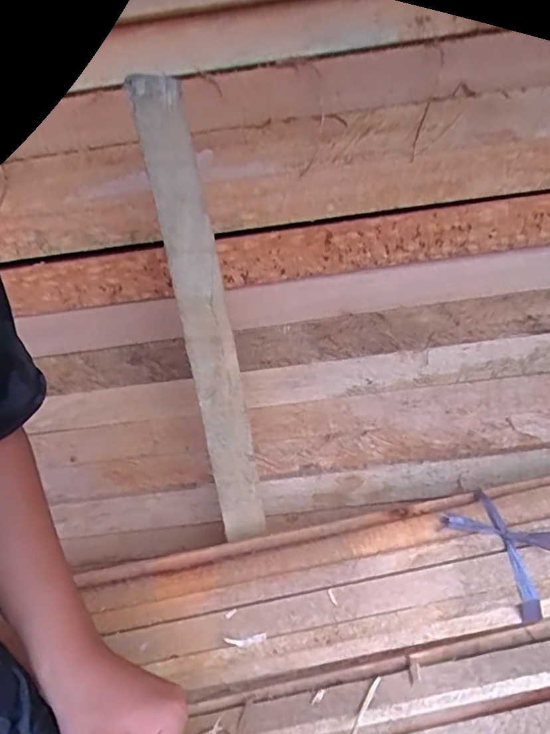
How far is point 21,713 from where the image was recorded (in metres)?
0.369

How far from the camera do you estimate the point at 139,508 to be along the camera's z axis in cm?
73.0

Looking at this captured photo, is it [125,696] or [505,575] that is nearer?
[125,696]

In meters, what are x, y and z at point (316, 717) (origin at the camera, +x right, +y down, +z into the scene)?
(0.038, 0.319, 0.486)

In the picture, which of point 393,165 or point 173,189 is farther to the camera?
point 393,165

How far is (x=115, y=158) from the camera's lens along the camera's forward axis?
60.5cm

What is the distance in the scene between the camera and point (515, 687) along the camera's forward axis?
1.580 feet

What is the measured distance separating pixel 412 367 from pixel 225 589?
34.2 centimetres

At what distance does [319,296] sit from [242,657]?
1.292 feet

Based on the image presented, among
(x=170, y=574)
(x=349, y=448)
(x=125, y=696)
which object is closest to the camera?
(x=125, y=696)

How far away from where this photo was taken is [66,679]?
0.357 m

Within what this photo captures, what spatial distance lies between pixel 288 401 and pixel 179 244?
27.0cm

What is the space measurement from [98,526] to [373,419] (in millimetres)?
399

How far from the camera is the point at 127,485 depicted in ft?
2.397

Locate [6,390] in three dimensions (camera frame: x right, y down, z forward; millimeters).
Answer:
(-196, 17, 389)

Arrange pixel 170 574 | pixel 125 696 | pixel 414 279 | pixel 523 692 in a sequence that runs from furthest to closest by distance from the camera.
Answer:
pixel 414 279
pixel 170 574
pixel 523 692
pixel 125 696

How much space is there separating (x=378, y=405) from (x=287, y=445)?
13.2 centimetres

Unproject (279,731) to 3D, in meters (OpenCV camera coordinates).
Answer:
(0.004, 0.330, 0.482)

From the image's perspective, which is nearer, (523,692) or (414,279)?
(523,692)

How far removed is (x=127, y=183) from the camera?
2.007ft

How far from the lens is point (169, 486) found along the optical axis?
0.727 metres

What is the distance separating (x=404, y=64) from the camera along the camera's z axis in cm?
58.9

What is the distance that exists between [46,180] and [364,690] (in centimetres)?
63.8
